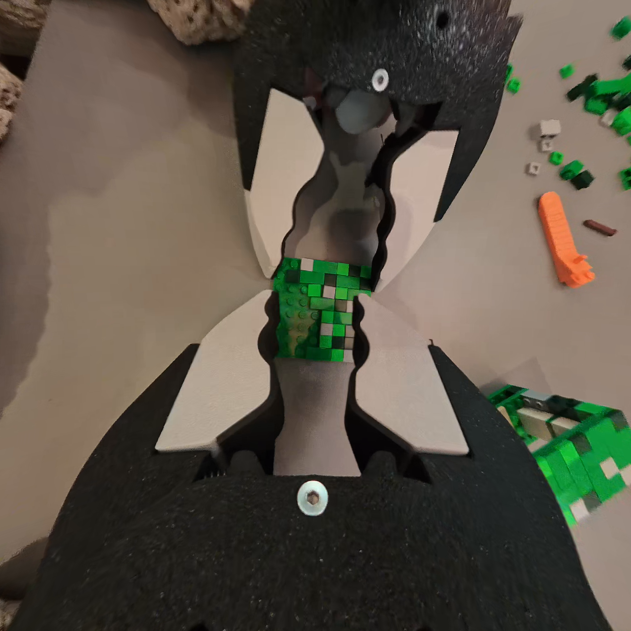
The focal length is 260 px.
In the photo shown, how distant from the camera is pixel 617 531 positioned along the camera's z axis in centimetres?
19.7

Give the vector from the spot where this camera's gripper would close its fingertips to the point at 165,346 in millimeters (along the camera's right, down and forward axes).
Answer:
(-92, 29, 20)

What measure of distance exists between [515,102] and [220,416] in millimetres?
296

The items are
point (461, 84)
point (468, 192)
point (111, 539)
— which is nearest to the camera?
point (111, 539)

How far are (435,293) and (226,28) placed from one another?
0.211 m

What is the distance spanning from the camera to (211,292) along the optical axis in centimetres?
16.8

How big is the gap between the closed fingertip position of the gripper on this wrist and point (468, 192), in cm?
14.9

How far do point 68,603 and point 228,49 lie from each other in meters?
0.261

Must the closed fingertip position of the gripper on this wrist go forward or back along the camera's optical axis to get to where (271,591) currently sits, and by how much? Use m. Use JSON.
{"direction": "back", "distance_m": 0.104}

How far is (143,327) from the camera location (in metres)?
0.162

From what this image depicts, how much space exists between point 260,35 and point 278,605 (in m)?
0.147

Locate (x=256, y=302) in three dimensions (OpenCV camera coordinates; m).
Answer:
(-0.025, -0.006, 0.114)

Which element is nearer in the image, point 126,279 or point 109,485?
point 109,485

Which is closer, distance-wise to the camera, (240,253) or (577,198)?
(240,253)

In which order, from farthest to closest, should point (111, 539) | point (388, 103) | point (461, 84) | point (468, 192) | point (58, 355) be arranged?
point (468, 192)
point (58, 355)
point (388, 103)
point (461, 84)
point (111, 539)

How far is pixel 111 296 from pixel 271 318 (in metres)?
0.119

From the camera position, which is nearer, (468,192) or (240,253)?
(240,253)

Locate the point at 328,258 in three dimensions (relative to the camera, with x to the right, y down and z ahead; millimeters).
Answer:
(9, -39, 180)

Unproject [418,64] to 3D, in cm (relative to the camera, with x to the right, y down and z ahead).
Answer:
(3.7, -8.9, 9.4)

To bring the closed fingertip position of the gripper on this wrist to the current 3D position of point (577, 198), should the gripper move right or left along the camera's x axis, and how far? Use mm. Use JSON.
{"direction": "right", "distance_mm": 206}

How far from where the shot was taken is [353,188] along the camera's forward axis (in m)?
0.184

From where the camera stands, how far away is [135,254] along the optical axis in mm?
163

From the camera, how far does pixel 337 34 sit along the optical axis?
0.088m

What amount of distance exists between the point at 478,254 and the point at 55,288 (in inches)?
10.92

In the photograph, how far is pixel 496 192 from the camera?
19.9 centimetres

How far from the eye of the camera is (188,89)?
0.567 ft

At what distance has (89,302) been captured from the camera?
6.23 inches
